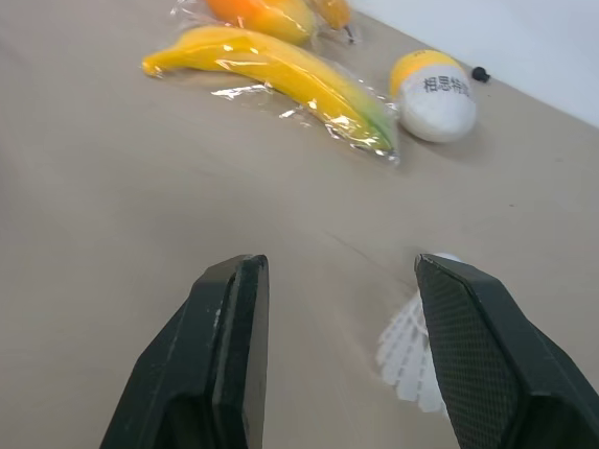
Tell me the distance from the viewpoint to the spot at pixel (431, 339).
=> 9.5 centimeters
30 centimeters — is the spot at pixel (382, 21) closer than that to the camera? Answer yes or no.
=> No
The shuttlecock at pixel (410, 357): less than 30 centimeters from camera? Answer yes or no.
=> Yes
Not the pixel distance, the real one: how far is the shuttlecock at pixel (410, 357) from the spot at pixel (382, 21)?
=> 45.9 centimeters
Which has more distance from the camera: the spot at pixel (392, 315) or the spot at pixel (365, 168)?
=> The spot at pixel (365, 168)
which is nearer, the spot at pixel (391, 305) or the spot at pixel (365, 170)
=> The spot at pixel (391, 305)
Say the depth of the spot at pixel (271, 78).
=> 31.2 centimeters
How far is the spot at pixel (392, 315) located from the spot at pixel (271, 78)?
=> 20.3 centimeters
